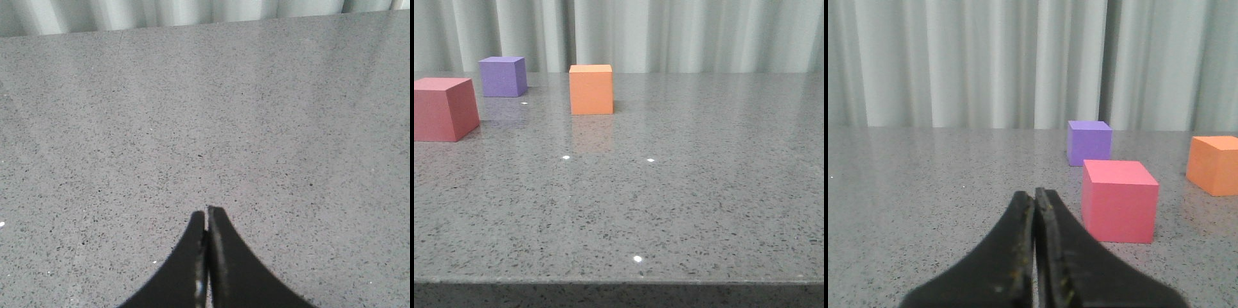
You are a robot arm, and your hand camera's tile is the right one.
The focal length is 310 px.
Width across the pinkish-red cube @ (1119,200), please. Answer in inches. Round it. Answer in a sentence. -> Edge to edge, the pinkish-red cube @ (1119,200) spans 3 inches.
